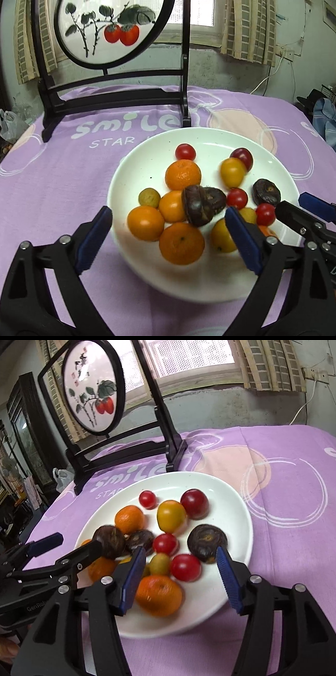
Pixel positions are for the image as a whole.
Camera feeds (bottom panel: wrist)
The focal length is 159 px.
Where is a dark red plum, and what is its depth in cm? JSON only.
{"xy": [195, 504], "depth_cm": 20.1}
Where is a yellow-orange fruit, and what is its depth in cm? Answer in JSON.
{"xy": [171, 516], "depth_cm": 18.7}
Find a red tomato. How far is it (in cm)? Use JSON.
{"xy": [185, 567], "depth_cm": 14.4}
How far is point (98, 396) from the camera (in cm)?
26.0
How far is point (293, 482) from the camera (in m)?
0.201
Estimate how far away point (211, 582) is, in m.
0.150
